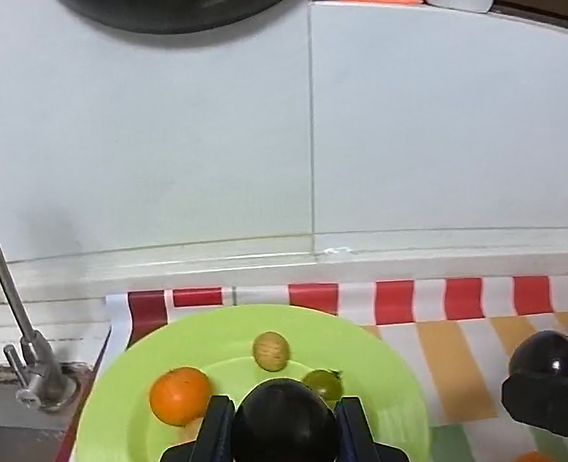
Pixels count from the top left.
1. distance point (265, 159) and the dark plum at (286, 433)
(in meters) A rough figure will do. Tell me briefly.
Somewhere around 0.26 m.
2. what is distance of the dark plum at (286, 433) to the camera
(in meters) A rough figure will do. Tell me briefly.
0.10 m from the camera.
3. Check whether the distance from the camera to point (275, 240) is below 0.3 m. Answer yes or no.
no
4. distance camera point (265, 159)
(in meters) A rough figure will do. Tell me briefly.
Close to 0.34 m.
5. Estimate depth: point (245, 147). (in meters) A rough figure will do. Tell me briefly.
About 0.33 m from the camera.
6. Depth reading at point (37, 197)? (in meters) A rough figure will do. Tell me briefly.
I'd say 0.33 m.
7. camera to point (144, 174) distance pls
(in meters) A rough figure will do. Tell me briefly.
It's 0.34 m away.
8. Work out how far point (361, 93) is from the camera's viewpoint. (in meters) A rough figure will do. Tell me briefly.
That's 0.32 m.
